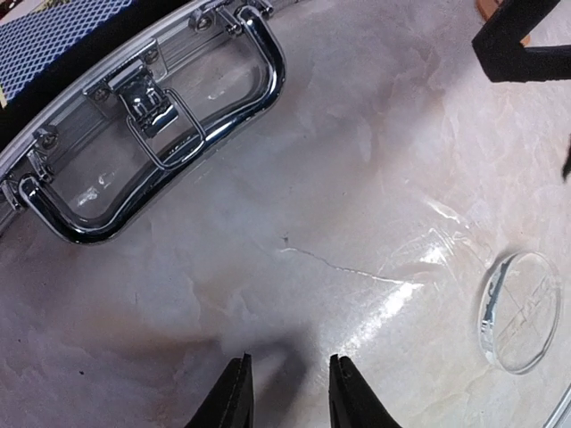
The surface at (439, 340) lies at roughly 11.7 cm from the camera.
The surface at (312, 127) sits 12.2 cm from the camera.
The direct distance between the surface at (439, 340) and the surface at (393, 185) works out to 6.9 cm.
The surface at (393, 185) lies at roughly 12.3 cm from the camera.
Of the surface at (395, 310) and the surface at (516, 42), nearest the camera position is the surface at (516, 42).
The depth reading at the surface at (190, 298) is 10.7 cm.
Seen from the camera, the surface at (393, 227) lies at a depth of 12.1 cm.
